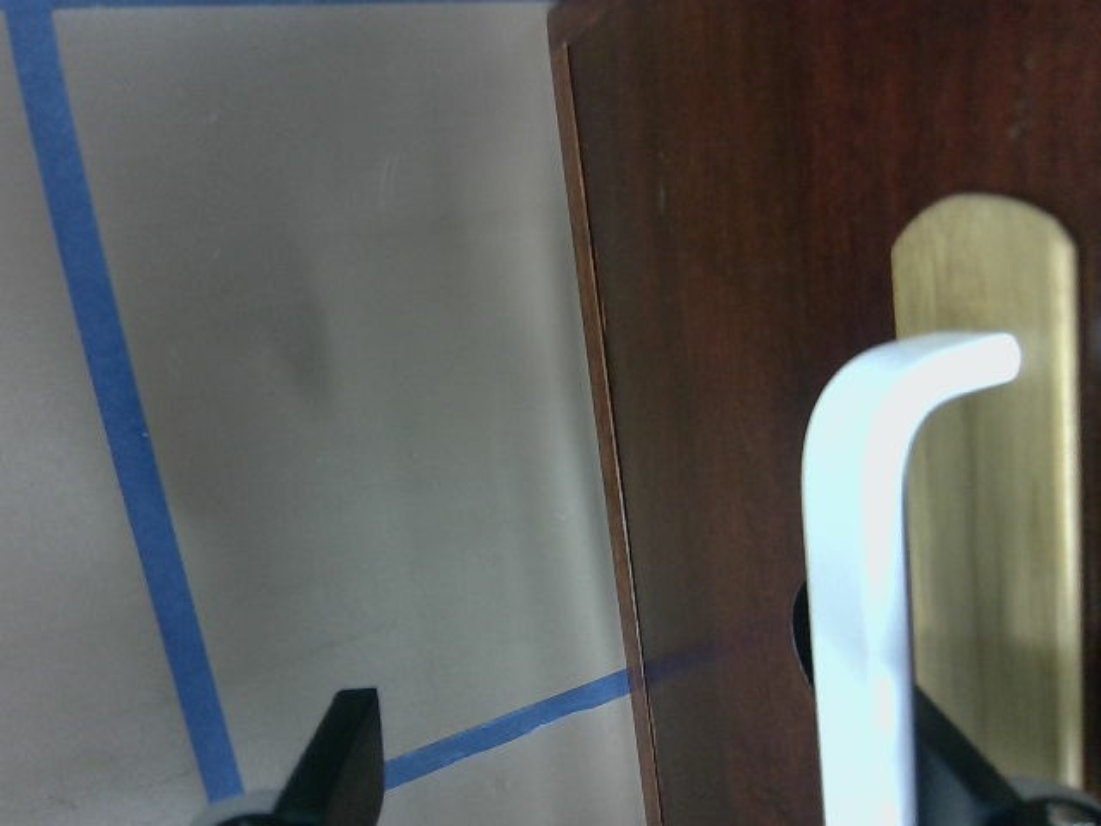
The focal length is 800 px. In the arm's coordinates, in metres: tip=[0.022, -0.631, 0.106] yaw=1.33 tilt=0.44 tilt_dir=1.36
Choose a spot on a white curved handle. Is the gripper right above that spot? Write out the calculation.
White curved handle: pixel (873, 408)
Spot straight below the gripper: (450, 561)
Gap right in the image ~ 0.016 m
Gap up in the image ~ 0.063 m
Image right, in the arm's axes = (cos(yaw), sin(yaw)) = (cos(1.33), sin(1.33)) = (0.238, 0.971)
Image up, in the arm's axes = (-sin(yaw), cos(yaw)) = (-0.971, 0.238)
Move = gap right * image right + gap up * image up = 0.016 * (0.238, 0.971) + 0.063 * (-0.971, 0.238) = (-0.057, 0.031) m
Target = tip + move = (0.022, -0.631) + (-0.057, 0.031) = (-0.035, -0.600) m
Distance to move = sqrt((-0.057)**2 + 0.031**2) = 0.065 m
Lined up (within 0.02 m)? 0.065 >= 0.02, so no
